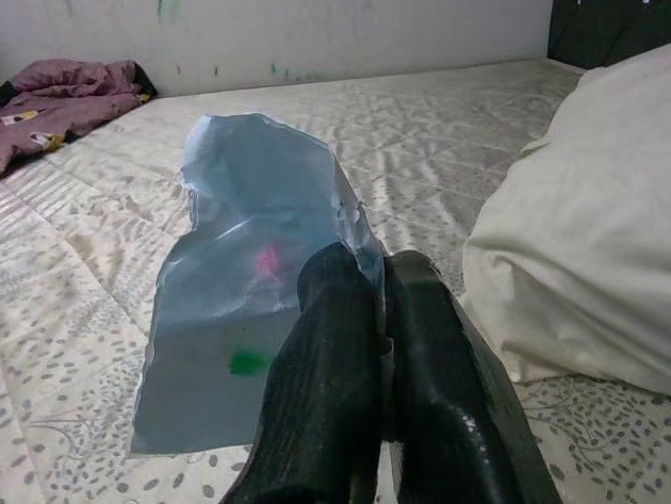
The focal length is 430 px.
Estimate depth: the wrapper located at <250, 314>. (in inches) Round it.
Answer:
5
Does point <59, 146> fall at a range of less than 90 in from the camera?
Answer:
Yes
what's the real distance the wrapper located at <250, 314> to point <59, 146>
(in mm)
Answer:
1115
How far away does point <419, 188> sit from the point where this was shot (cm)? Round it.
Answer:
59
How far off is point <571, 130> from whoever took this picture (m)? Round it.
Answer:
0.34
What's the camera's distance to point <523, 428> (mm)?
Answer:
65
